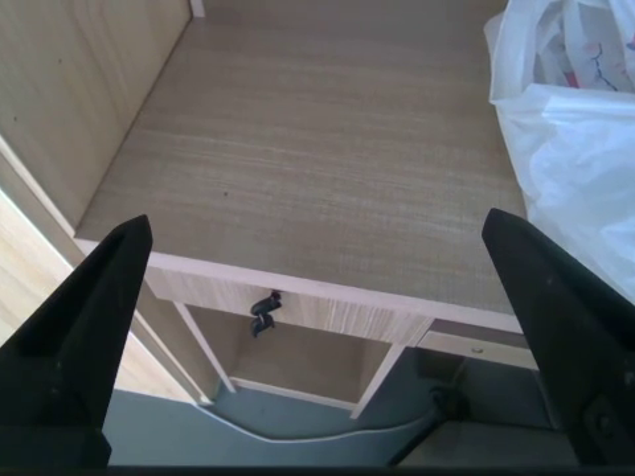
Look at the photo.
Q1. Checking: how far is the spot at pixel (3, 175) from my camera right now?
A1. 10.6 inches

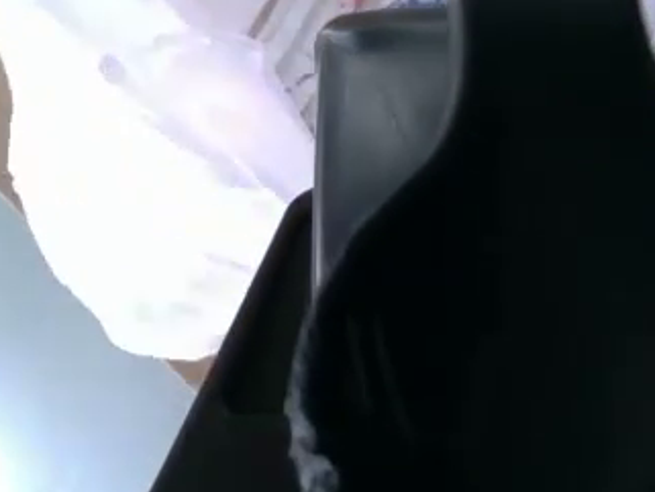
Q2. Checking: how far is the spot at pixel (245, 19) from my camera right now?
A2. 12.4 inches

